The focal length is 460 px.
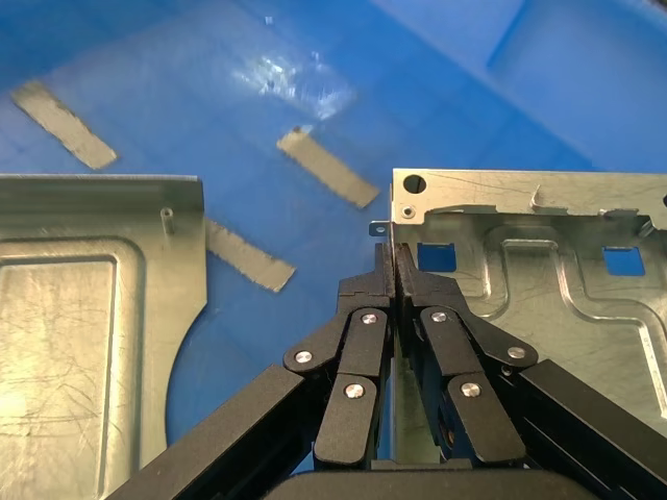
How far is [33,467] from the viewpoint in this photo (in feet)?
0.535

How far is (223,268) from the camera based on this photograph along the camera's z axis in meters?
0.213

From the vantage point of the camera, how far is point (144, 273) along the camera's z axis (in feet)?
0.654

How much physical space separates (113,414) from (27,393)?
0.103ft

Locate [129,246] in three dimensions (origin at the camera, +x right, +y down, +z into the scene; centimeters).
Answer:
(-8.7, -0.2, 20.3)

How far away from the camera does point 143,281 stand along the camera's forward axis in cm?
19.8

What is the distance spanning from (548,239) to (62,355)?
7.53 inches

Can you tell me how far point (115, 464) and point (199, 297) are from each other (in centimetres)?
6.9

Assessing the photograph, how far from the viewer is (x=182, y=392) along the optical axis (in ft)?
0.613

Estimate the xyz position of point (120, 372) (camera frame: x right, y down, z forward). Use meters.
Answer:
(-0.082, 0.047, 0.181)

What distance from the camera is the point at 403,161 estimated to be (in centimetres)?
25.7

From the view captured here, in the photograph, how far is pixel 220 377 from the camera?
0.192 m

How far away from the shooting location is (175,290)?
0.199 metres
